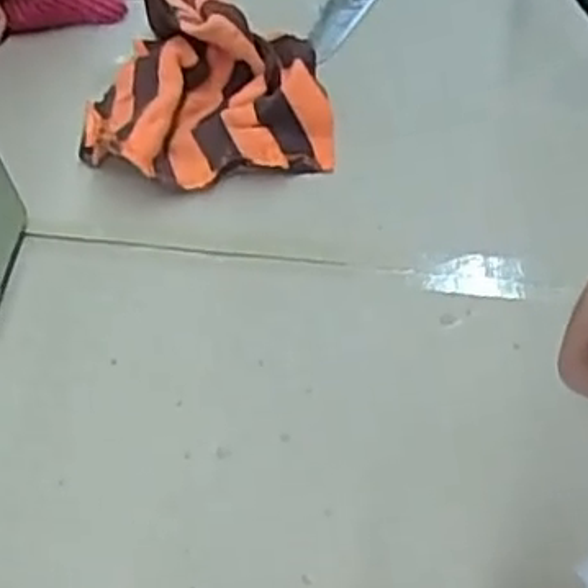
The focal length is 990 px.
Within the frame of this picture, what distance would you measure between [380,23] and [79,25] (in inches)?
5.18

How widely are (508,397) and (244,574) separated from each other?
105 mm

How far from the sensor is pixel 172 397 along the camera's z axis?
1.104ft

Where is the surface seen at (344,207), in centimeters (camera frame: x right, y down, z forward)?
(1.9, -3.2, 37.9)

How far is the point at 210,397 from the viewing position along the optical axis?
0.335 m

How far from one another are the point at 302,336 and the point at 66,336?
3.36 inches

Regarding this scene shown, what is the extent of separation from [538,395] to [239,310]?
0.107m

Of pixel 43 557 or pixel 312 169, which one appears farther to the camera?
pixel 312 169

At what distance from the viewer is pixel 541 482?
1.004ft

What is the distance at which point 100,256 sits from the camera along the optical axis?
373mm

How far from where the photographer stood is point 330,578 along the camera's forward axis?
291 millimetres

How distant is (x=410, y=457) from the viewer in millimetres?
318

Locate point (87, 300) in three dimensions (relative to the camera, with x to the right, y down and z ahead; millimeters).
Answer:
(-76, 3, 361)

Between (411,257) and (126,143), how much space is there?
115 millimetres

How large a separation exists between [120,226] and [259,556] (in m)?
0.147

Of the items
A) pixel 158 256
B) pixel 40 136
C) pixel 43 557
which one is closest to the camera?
pixel 43 557

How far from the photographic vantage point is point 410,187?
38.3cm

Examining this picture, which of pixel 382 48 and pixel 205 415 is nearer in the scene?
pixel 205 415

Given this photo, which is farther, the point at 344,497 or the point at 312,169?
the point at 312,169

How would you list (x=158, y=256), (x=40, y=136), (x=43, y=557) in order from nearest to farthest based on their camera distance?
(x=43, y=557) → (x=158, y=256) → (x=40, y=136)

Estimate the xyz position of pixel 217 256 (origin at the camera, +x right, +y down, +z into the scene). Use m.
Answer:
(-0.029, -0.014, 0.372)

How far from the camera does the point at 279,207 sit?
0.383 m

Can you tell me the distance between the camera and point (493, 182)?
1.258 ft
